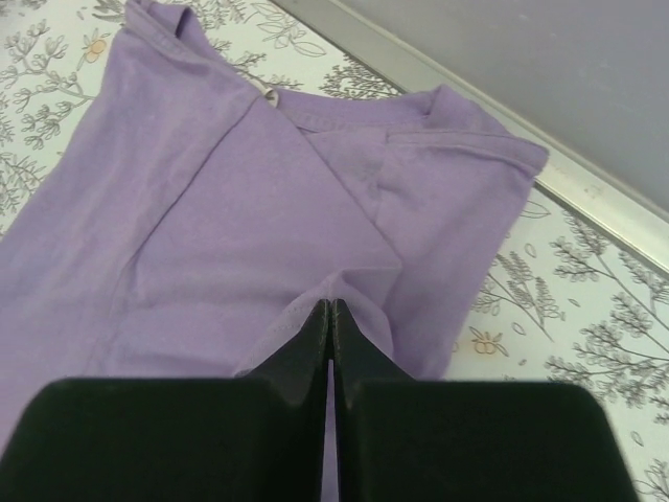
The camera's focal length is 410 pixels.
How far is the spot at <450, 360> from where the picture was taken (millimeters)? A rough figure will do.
181
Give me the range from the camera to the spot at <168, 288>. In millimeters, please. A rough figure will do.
209
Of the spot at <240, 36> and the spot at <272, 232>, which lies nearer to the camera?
spot at <272, 232>
